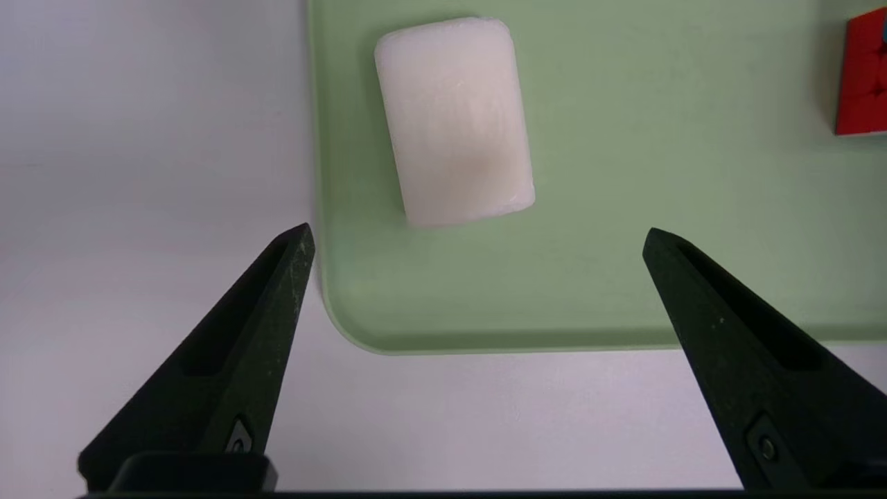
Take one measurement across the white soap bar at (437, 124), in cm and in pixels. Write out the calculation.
Real size ≈ 5.9 cm
Edge pixels: (389, 134), (523, 108)
Size in pixels = sqrt((523 - 389)^2 + (134 - 108)^2) = 136 px
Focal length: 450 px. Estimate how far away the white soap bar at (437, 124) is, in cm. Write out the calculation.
Distance from the camera = focal length * real size / size in pixels = 450 * 5.9 / 136 = 19.5 cm
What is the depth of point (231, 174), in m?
0.222
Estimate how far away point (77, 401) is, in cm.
23.9
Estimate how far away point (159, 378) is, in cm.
7.3
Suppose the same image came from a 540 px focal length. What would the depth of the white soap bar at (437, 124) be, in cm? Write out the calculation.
Distance from the camera = focal length * real size / size in pixels = 540 * 5.9 / 136 = 23.4 cm
